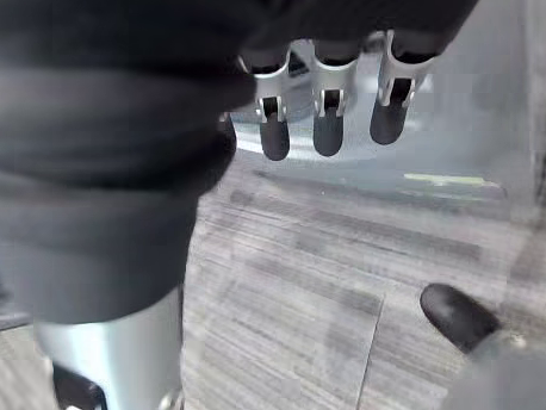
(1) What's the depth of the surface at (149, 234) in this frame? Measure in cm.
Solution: 6.0 cm, roughly.
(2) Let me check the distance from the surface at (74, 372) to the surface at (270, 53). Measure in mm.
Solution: Best guess: 109 mm.
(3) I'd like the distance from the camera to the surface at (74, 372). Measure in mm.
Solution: I'd say 68 mm.
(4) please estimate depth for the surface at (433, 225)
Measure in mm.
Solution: Roughly 573 mm from the viewpoint.
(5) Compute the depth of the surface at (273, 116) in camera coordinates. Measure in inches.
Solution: Estimated at 6.2 in.
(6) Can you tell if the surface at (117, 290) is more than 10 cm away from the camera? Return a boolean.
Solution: false
